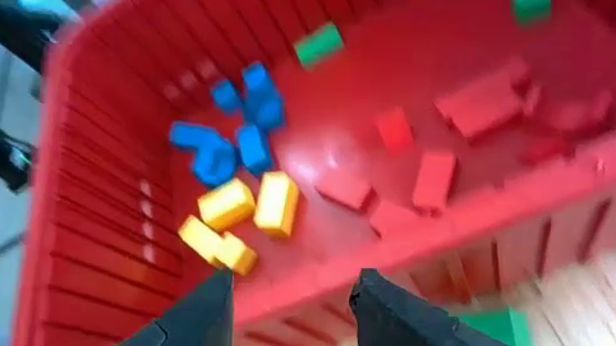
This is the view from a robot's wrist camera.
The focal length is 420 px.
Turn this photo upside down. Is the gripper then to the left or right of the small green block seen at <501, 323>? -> Right
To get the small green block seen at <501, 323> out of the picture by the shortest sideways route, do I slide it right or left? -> Right
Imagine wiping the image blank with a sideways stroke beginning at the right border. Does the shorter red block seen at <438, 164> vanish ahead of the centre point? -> Yes
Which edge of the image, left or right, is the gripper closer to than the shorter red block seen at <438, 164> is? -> Left
